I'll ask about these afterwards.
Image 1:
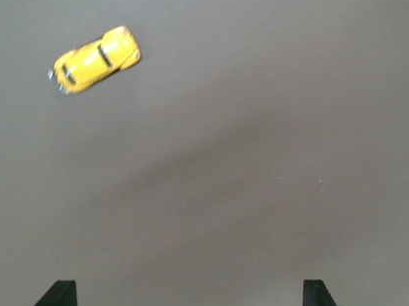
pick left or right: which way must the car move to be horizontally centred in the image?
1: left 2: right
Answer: 2: right
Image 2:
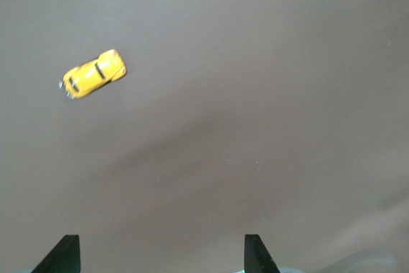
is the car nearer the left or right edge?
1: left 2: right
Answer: 1: left
